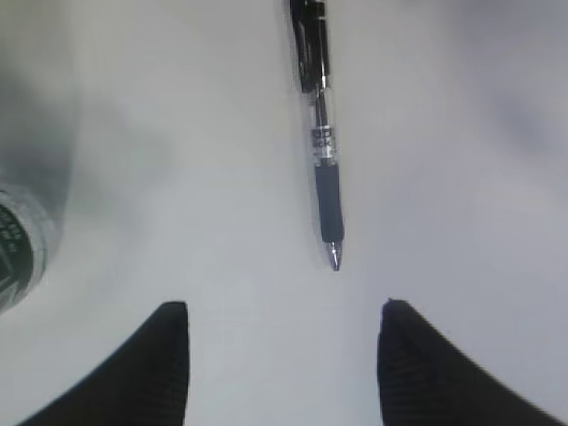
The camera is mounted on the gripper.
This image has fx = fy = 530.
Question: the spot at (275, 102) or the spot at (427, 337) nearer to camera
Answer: the spot at (427, 337)

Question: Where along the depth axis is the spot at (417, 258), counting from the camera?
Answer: 26.9 centimeters

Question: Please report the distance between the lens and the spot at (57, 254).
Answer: 26.6 centimeters

